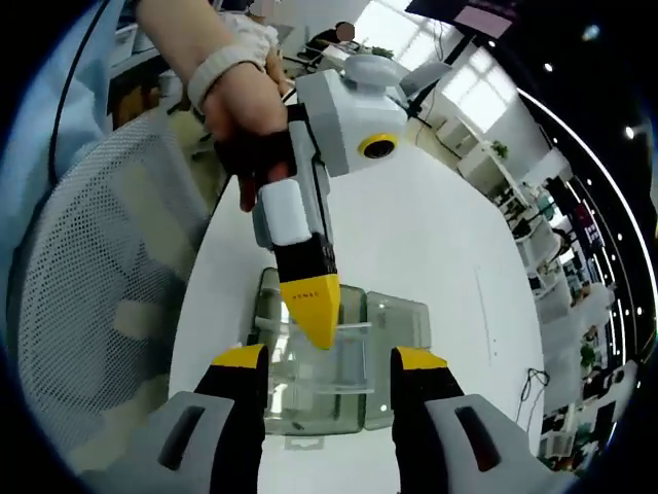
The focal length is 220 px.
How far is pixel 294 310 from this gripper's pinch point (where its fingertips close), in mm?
40

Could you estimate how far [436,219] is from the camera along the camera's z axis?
48.5 cm

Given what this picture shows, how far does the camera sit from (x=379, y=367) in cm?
22.2

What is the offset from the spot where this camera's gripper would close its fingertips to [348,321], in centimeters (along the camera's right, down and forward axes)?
(1.7, 2.1, 12.3)

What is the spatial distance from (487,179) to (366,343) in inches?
155.17

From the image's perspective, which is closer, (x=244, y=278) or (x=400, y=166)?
(x=244, y=278)

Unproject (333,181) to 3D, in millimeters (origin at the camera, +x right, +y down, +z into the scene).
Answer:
(6, -128, 382)

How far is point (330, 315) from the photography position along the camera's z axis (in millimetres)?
114

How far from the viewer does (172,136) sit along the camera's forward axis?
0.151 m

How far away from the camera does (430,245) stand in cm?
41.9

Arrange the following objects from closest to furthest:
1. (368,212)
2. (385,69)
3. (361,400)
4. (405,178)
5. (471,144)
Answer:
(385,69)
(361,400)
(368,212)
(405,178)
(471,144)

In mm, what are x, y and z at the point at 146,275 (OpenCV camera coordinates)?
(-204, 26, 177)

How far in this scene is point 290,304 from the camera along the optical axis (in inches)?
4.42

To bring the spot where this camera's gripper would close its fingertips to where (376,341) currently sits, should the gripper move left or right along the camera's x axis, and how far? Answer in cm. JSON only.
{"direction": "right", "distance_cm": 5.1}

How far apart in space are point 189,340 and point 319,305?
0.549ft

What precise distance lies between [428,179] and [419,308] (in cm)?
45.4

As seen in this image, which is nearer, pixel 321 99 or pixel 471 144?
pixel 321 99

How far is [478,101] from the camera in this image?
296.4cm

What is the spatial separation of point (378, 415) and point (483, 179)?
3945 mm

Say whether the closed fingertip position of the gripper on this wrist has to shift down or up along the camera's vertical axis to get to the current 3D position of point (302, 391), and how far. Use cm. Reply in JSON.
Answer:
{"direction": "down", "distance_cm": 8.9}

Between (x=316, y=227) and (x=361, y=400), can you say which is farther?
(x=361, y=400)

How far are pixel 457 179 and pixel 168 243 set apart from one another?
0.930 m

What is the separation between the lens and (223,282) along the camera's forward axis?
224mm

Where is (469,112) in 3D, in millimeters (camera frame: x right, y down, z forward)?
(3006, -3010, 3255)

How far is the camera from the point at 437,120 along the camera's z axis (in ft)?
12.065

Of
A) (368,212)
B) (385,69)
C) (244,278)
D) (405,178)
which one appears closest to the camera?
(385,69)

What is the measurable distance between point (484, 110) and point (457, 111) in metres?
0.708
